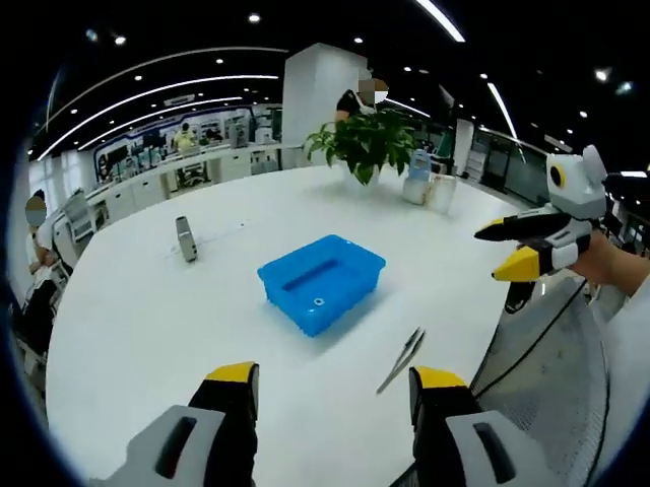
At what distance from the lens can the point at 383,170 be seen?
1.22 metres

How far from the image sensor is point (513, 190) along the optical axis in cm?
375.5

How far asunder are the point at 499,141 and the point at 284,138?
4.98 meters

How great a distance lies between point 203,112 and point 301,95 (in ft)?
9.74

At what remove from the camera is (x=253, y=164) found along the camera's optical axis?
10.550 ft

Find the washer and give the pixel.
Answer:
(318, 300)

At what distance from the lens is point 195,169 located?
11.365 feet

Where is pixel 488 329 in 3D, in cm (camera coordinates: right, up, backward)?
(25.9, -11.7, -28.5)

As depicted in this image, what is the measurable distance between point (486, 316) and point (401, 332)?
0.18 metres

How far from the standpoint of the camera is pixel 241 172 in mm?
2220

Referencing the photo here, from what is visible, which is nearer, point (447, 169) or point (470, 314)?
point (470, 314)

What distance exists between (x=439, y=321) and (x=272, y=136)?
3.81 metres

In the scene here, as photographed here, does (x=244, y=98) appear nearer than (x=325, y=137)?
No

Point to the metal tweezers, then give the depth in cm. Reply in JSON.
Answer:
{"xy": [403, 358], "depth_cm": 25.0}

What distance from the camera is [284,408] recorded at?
190mm

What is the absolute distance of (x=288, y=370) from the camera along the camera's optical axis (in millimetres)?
230

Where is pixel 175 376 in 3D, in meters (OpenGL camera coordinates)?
(-0.210, -0.151, -0.189)

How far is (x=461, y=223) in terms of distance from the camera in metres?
0.65

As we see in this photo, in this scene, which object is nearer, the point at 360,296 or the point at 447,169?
the point at 360,296
